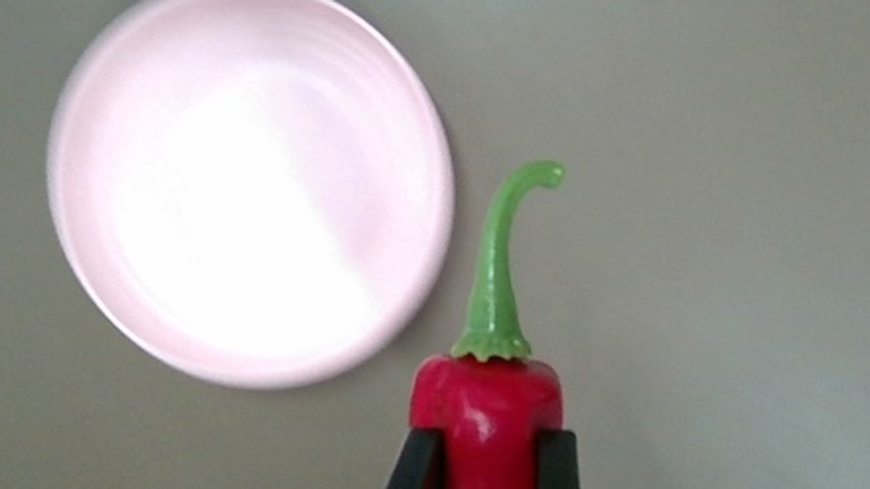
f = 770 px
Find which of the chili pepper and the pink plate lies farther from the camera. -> pink plate
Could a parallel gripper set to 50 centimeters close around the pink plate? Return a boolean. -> True
